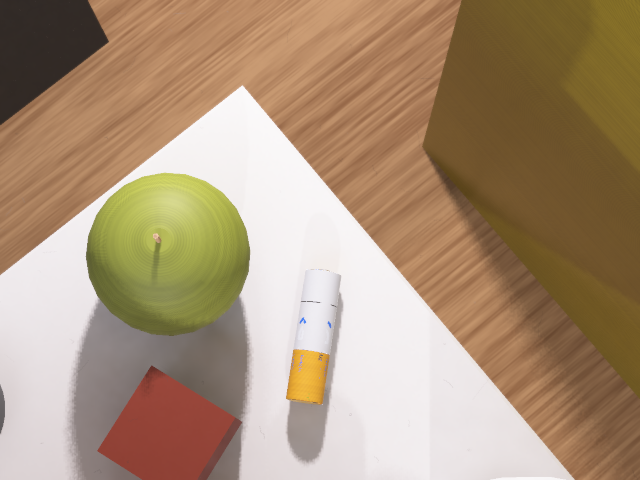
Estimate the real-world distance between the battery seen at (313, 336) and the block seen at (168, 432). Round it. About 9 cm
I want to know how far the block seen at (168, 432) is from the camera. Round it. About 59 cm
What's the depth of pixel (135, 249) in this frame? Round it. About 58 cm
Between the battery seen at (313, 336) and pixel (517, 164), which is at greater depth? Pixel (517, 164)
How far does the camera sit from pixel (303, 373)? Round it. About 62 cm
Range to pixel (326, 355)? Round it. About 63 cm
